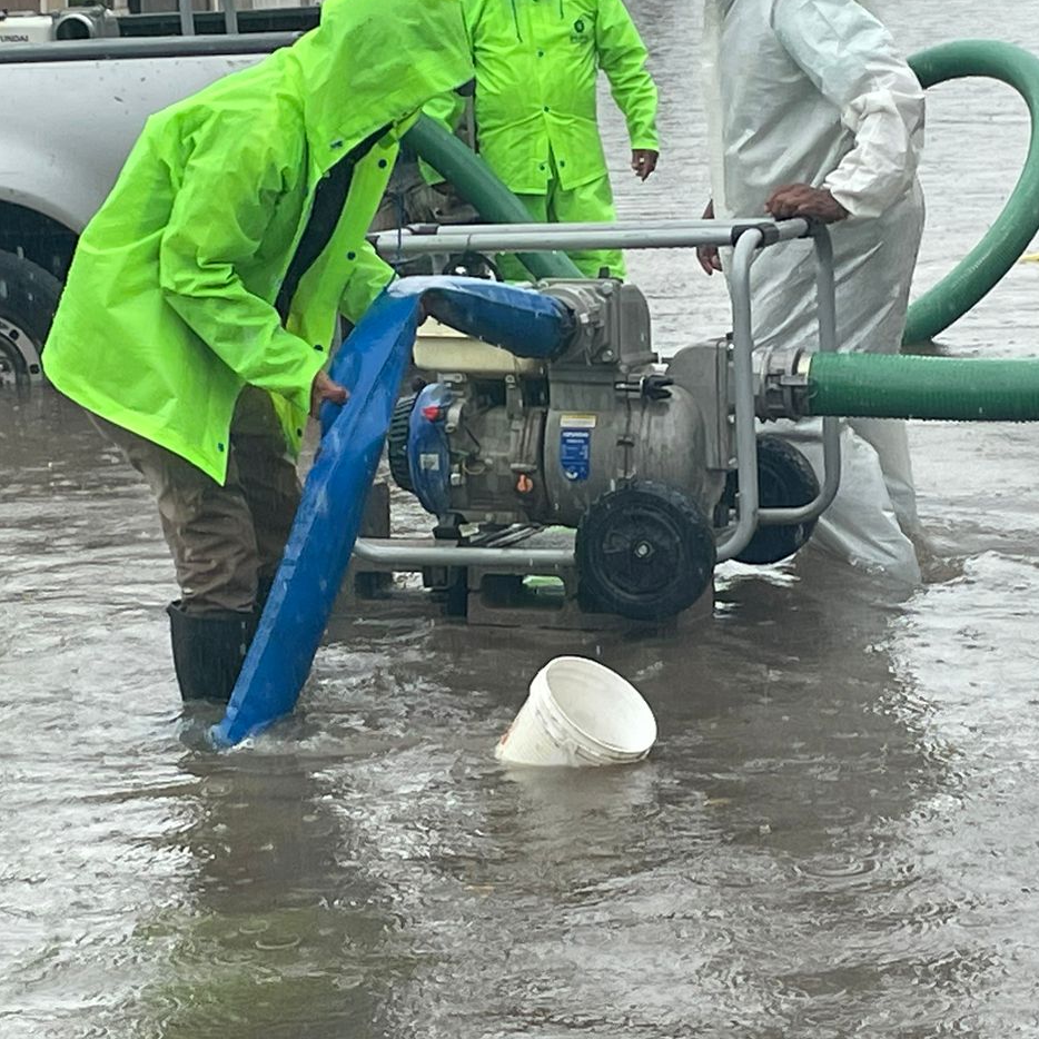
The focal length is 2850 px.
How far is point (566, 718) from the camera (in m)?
5.32
